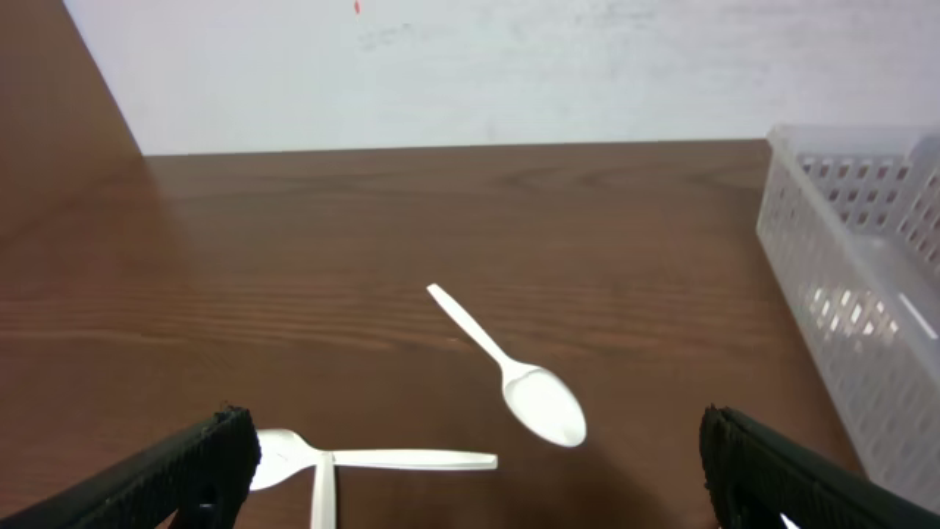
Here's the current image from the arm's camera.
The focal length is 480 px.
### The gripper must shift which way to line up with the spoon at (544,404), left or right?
right

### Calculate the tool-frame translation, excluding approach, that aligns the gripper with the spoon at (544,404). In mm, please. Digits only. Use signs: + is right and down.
[42, 125]

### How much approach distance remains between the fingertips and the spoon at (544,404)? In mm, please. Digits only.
146

